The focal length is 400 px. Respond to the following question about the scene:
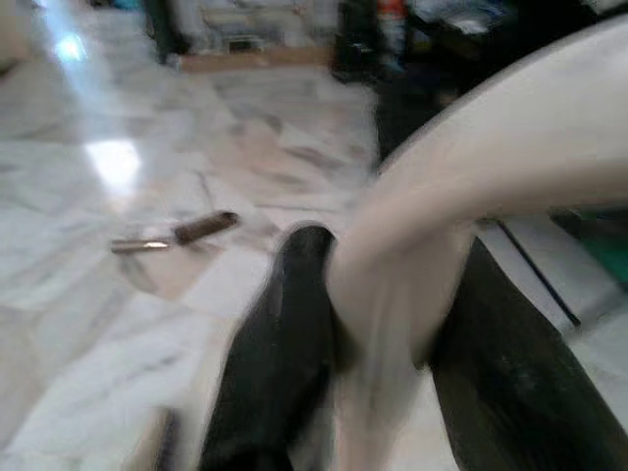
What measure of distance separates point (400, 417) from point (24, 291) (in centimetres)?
122.5

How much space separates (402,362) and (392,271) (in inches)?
0.91

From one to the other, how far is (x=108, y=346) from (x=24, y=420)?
0.200 m

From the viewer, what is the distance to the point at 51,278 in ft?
3.481

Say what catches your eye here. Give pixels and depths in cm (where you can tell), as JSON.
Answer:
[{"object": "pale dustpan handle", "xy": [461, 185]}, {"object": "stick", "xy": [176, 232], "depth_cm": 115.4}]

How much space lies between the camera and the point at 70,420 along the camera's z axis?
2.672ft

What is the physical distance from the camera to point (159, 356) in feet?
2.932

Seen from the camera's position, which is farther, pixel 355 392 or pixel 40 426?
pixel 40 426

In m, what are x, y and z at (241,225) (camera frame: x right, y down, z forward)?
(-0.230, -0.018, 1.234)

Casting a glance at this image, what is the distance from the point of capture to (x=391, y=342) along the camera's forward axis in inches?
2.65

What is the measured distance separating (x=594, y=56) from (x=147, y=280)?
1119 millimetres

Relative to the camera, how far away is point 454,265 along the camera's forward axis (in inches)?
2.34

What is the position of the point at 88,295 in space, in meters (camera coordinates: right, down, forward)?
(-0.586, 0.167, 1.015)

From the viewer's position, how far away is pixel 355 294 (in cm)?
6.1

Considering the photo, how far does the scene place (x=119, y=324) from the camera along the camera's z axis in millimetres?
953

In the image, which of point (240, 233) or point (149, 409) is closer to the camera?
point (149, 409)

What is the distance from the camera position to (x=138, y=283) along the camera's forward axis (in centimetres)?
104.8

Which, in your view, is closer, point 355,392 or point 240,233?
point 355,392
